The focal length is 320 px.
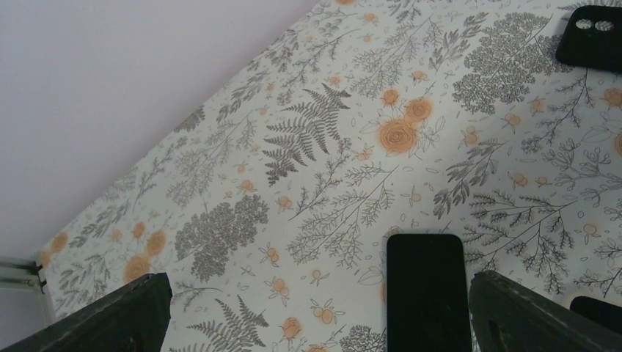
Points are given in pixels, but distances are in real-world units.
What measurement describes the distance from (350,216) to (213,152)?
21.8 centimetres

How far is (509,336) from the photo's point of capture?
0.252ft

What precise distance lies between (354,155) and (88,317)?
1.075 feet

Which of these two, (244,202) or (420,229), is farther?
(244,202)

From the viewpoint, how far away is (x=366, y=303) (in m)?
0.306

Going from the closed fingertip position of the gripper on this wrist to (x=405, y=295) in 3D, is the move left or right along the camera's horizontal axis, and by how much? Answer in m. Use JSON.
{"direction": "right", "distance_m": 0.085}

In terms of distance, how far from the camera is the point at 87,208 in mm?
470

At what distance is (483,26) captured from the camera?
0.393 meters

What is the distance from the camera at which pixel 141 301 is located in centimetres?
8.1

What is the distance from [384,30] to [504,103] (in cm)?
18.8

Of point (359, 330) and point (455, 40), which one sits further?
point (455, 40)

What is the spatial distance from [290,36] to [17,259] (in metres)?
0.529

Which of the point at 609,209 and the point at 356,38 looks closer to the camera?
the point at 609,209

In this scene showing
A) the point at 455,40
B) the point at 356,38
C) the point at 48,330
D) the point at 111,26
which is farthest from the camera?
the point at 356,38

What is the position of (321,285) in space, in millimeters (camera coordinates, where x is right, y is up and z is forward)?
(10, -113, 326)

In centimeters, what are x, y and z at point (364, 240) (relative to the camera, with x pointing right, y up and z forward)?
(5.5, -6.8, 33.2)

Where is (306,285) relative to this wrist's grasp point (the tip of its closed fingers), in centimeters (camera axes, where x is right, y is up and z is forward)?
(-0.7, -8.0, 23.5)

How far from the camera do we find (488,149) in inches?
13.03

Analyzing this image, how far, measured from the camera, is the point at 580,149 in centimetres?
30.4

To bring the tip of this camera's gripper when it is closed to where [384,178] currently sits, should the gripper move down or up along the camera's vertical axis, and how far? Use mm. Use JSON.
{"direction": "up", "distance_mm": 31}

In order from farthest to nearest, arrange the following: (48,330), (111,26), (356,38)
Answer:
(356,38) → (111,26) → (48,330)

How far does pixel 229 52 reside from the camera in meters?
0.472

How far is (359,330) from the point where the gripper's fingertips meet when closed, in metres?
0.237

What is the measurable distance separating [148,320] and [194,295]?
12.22 inches

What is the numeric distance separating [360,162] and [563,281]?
8.48 inches

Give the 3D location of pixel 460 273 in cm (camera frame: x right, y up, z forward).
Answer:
(13.4, -8.9, 28.5)

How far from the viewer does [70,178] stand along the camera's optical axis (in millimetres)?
441
